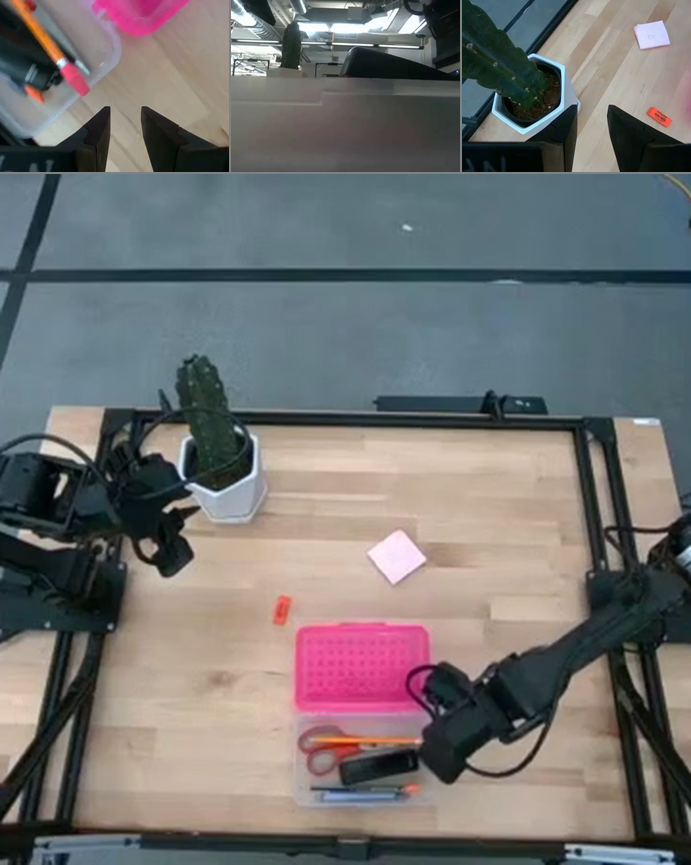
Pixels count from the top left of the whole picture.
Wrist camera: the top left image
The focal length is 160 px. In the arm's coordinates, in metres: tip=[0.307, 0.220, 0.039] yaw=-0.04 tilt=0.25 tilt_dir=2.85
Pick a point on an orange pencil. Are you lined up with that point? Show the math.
Orange pencil: at (39, 33)
Spot straight below the gripper: (136, 91)
Offset right in the image ≈ -0.084 m
Offset up in the image ≈ 0.055 m
Image right, in the arm's axes = (cos(yaw), sin(yaw)) = (cos(-0.04), sin(-0.04)) = (0.999, -0.040)
Image up, in the arm's axes = (-sin(yaw), cos(yaw)) = (0.040, 0.999)
Move = offset right × image right + offset up × image up = -0.084 × (0.999, -0.040) + 0.055 × (0.040, 0.999) = (-0.082, 0.058) m
Target = tip + move = (0.307, 0.220) + (-0.082, 0.058) = (0.225, 0.278) m
Distance to move = √((-0.082)² + 0.058²) = 0.100 m
Lined up (within 0.02 m)? 0.100 ≥ 0.02, so no
